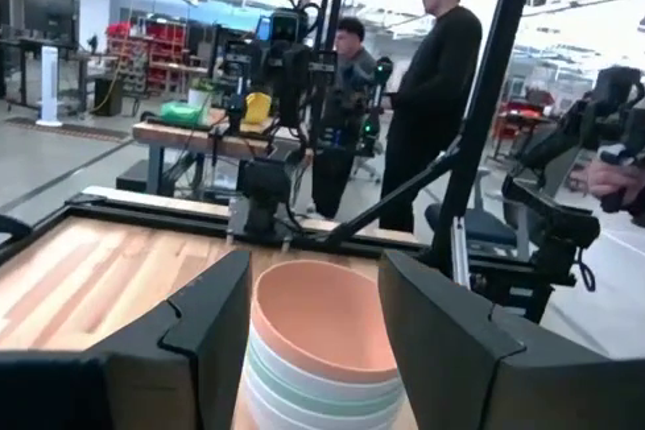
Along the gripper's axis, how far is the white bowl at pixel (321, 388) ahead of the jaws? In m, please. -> 0.155
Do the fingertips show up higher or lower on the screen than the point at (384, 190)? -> lower
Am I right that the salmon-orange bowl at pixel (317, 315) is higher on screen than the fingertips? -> no
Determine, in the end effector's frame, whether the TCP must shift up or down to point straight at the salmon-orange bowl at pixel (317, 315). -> down
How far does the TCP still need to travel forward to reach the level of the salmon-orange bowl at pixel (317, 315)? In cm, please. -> 27.2
